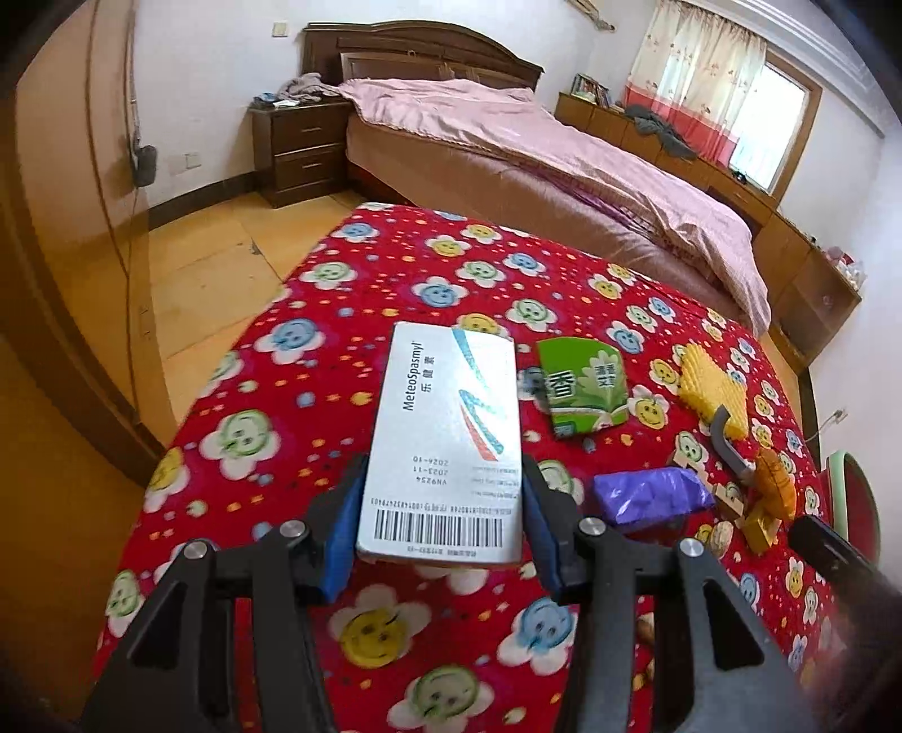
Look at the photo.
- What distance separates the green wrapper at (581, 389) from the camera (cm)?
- 19.2 cm
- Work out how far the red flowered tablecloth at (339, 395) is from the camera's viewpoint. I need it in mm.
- 183 mm
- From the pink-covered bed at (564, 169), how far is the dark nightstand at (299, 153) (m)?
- 1.195 m
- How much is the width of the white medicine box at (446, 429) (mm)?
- 48 mm
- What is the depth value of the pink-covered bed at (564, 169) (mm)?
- 873 mm
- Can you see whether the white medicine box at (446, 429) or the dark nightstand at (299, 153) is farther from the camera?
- the dark nightstand
